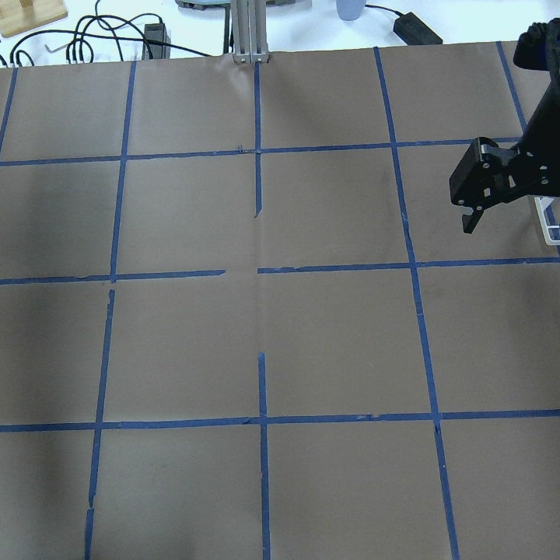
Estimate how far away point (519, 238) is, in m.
0.882
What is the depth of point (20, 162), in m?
1.000
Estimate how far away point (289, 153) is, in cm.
98.0
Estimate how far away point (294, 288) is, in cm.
86.8
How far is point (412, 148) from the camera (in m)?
0.962
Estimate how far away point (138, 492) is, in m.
0.752
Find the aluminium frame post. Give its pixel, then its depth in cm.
(249, 24), 98.5 cm
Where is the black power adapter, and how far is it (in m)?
(408, 28), 1.162 m
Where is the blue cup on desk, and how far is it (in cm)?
(348, 10), 118.9 cm
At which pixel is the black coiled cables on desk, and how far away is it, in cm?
(147, 28), 121.6 cm
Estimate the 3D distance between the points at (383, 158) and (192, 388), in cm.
51.7
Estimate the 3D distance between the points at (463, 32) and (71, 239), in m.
0.931
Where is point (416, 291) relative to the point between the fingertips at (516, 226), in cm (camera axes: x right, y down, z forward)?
0.6, 7.0, 33.1
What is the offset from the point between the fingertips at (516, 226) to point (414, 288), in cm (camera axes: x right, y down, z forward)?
0.4, 6.6, 33.4
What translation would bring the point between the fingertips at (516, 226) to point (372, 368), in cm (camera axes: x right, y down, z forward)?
-7.4, 18.3, 28.0
